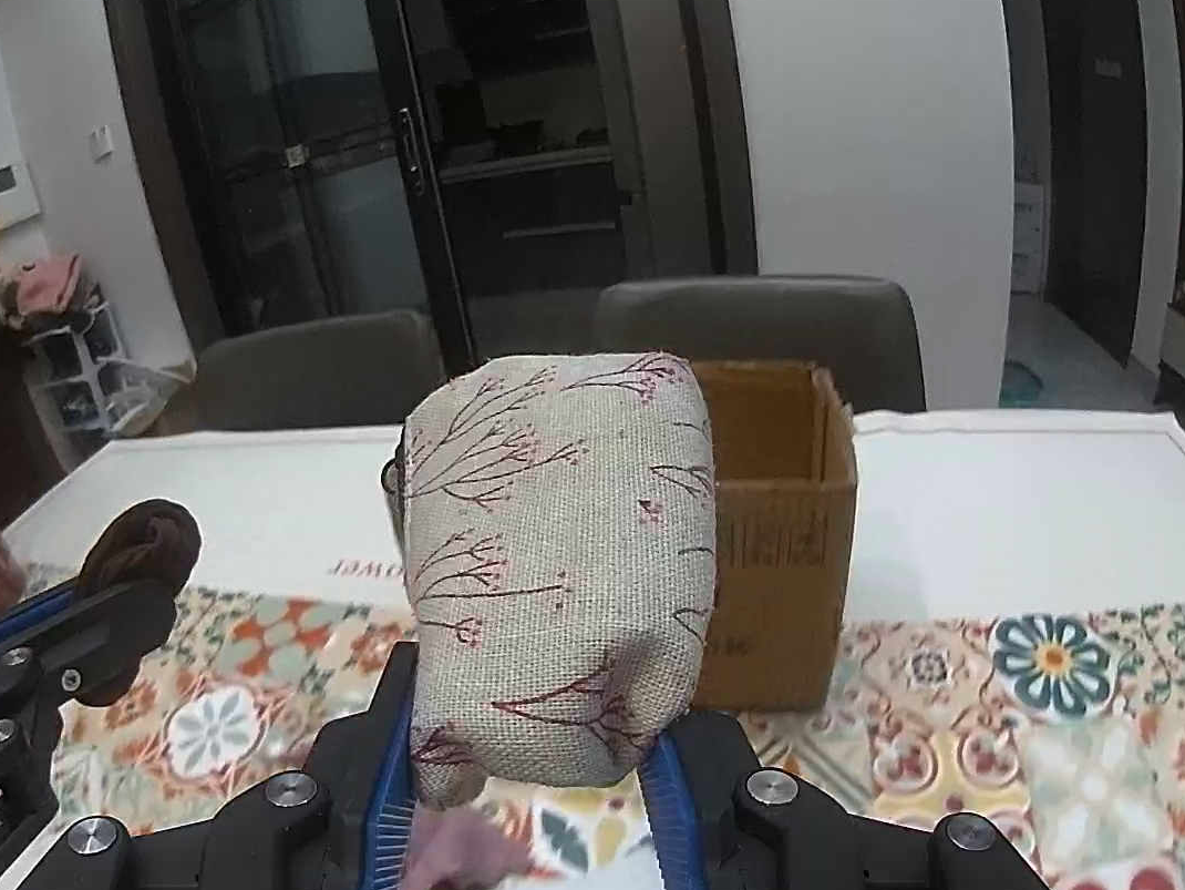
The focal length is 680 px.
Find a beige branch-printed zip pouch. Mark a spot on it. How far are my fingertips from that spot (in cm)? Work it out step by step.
Where the fingertips would meet: at (533, 669), depth: about 12.9 cm
Beige branch-printed zip pouch: at (557, 561), depth: about 10.4 cm
Forward = object depth - fingertip depth = 10.4 - 12.9 = -2.5 cm
Right of the fingertips: about 0.4 cm
Down from the fingertips: about -2.4 cm
Total distance = sqrt(forward^2 + right^2 + down^2) = sqrt((-2.5)^2 + 0.4^2 + (-2.4)^2) = 3.5 cm
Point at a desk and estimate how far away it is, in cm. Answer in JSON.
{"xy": [1072, 494], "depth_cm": 44.6}
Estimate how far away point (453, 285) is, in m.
1.644
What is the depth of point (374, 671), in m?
0.442
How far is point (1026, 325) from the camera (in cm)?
248.2
